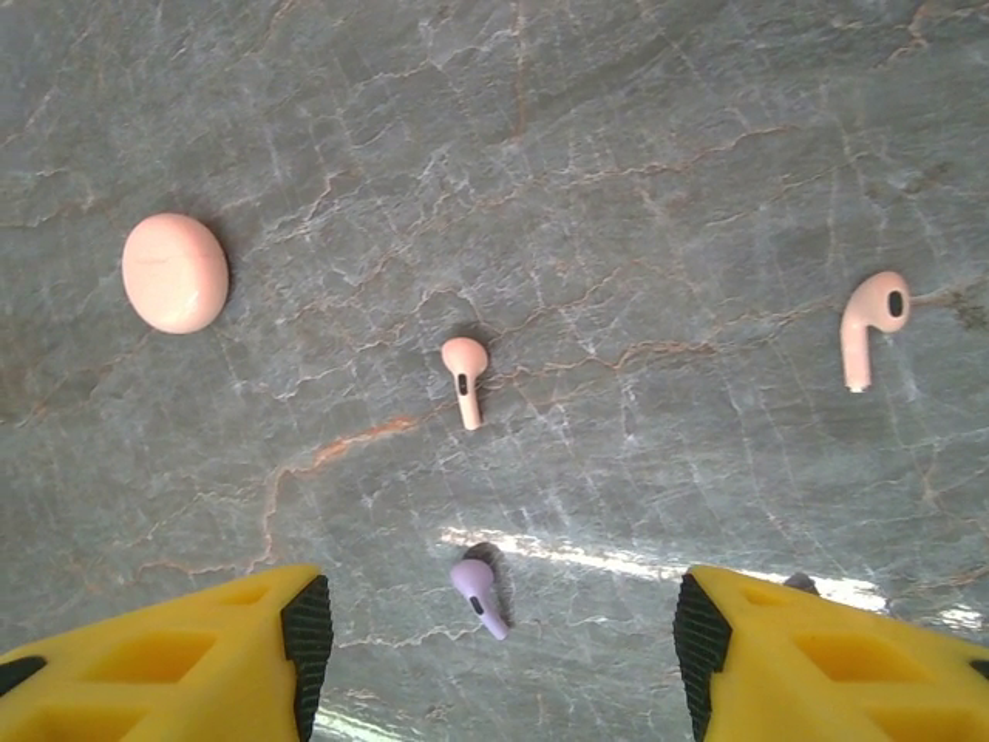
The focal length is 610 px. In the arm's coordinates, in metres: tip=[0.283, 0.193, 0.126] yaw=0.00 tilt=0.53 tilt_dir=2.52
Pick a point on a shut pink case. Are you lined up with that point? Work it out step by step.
Shut pink case: pixel (175, 271)
Where the gripper would land: (653, 428)
Offset right in the image ≈ -0.185 m
Offset up in the image ≈ 0.050 m
Image right, in the arm's axes = (cos(yaw), sin(yaw)) = (cos(0.00), sin(0.00)) = (1.000, 0.000)
Image up, in the arm's axes = (-sin(yaw), cos(yaw)) = (0.000, 1.000)
Move = offset right * image right + offset up * image up = -0.185 * (1.000, 0.000) + 0.050 * (0.000, 1.000) = (-0.185, 0.050) m
Goal = tip + move = (0.283, 0.193) + (-0.185, 0.050) = (0.098, 0.243) m
Length of the move = sqrt((-0.185)^2 + 0.050^2) = 0.192 m
Lined up (within 0.02 m)? 0.192 >= 0.02, so no
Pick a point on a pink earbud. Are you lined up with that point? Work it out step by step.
Pink earbud: pixel (465, 376)
Where the gripper would land: (653, 428)
Offset right in the image ≈ -0.059 m
Offset up in the image ≈ 0.015 m
Image right, in the arm's axes = (cos(yaw), sin(yaw)) = (cos(0.00), sin(0.00)) = (1.000, 0.000)
Image up, in the arm's axes = (-sin(yaw), cos(yaw)) = (0.000, 1.000)
Move = offset right * image right + offset up * image up = -0.059 * (1.000, 0.000) + 0.015 * (0.000, 1.000) = (-0.059, 0.015) m
Goal = tip + move = (0.283, 0.193) + (-0.059, 0.015) = (0.224, 0.208) m
Length of the move = sqrt((-0.059)^2 + 0.015^2) = 0.061 m
Lined up (within 0.02 m)? 0.061 >= 0.02, so no
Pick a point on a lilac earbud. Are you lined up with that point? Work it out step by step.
Lilac earbud: pixel (481, 595)
Where the gripper would land: (653, 428)
Offset right in the image ≈ -0.056 m
Offset up in the image ≈ -0.064 m
Image right, in the arm's axes = (cos(yaw), sin(yaw)) = (cos(0.00), sin(0.00)) = (1.000, 0.000)
Image up, in the arm's axes = (-sin(yaw), cos(yaw)) = (0.000, 1.000)
Move = offset right * image right + offset up * image up = -0.056 * (1.000, 0.000) + (-0.064) * (0.000, 1.000) = (-0.056, -0.064) m
Goal = tip + move = (0.283, 0.193) + (-0.056, -0.064) = (0.227, 0.129) m
Length of the move = sqrt((-0.056)^2 + (-0.064)^2) = 0.085 m
Lined up (within 0.02 m)? 0.085 >= 0.02, so no
